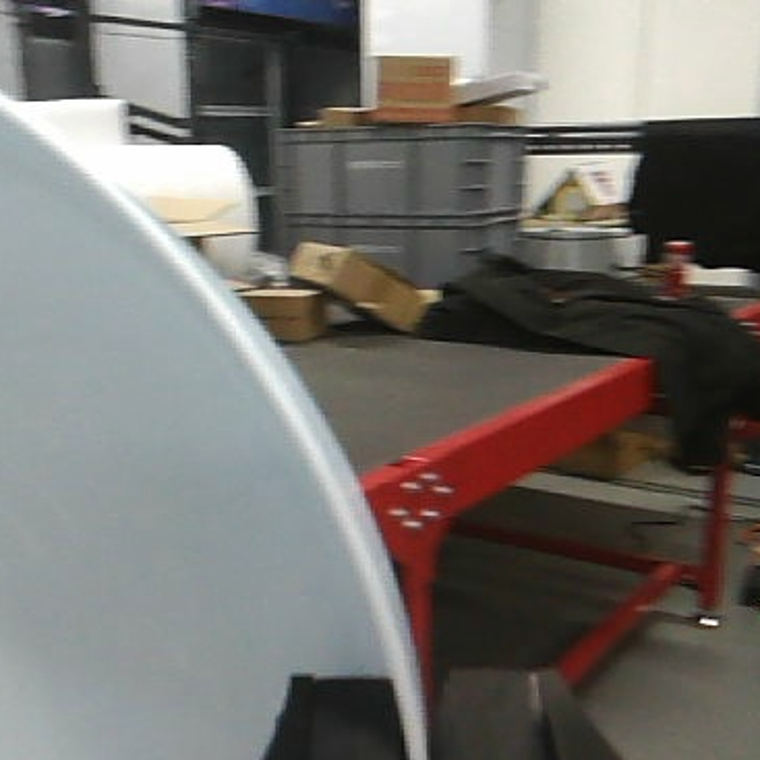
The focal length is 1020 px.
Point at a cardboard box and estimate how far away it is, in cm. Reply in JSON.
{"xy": [340, 270], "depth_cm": 207.4}
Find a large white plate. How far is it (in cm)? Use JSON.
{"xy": [65, 527], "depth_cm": 14.0}
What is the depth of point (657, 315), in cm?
198.7
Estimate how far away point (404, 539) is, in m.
1.265
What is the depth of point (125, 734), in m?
0.142
